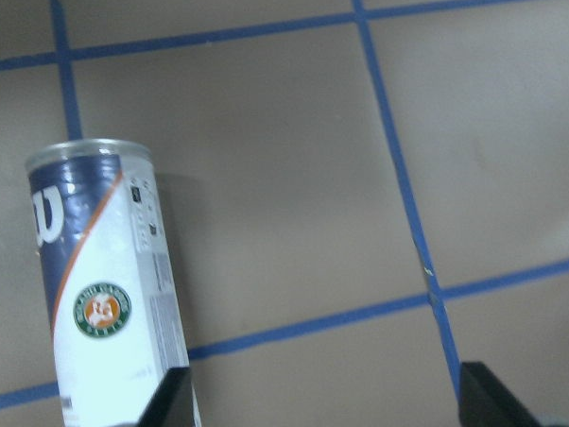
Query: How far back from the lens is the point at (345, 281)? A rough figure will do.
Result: 330 mm.
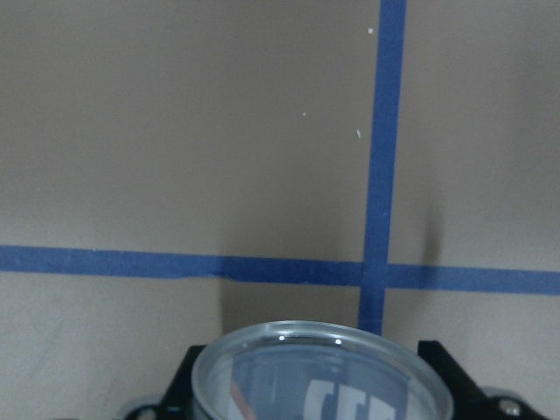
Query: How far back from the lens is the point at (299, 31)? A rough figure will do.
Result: 153 mm.
